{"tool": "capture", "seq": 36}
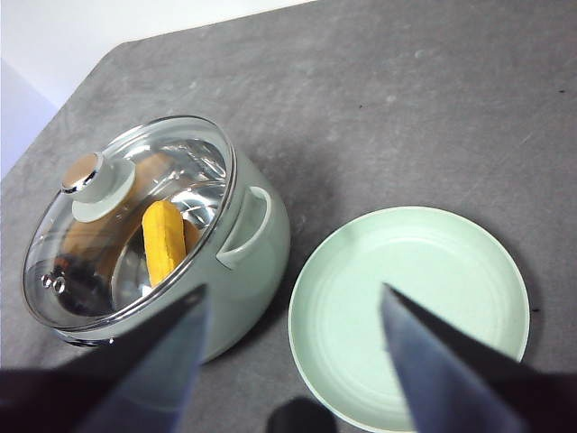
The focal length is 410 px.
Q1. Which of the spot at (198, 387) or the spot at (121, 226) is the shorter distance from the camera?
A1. the spot at (198, 387)

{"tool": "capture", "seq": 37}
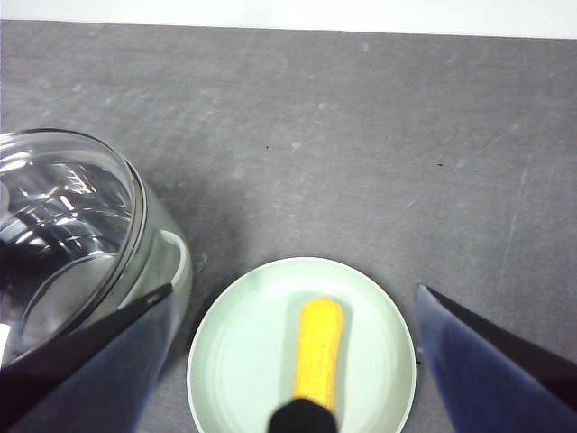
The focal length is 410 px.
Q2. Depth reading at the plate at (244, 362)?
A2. 38.3 cm

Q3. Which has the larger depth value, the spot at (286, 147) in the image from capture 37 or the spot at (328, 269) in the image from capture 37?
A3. the spot at (286, 147) in the image from capture 37

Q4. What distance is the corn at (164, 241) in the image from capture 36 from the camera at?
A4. 42.1 cm

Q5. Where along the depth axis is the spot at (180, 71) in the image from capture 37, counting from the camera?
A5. 68.8 cm

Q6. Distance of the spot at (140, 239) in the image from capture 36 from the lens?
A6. 49.0 cm

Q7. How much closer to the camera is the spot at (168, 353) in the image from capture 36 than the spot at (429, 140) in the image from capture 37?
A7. 43.1 cm

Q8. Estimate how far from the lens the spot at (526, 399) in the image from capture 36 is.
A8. 6.5 cm

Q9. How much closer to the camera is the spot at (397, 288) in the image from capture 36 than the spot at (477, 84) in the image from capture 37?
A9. 20.4 cm

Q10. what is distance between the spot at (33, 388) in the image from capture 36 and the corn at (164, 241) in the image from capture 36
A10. 38.1 cm

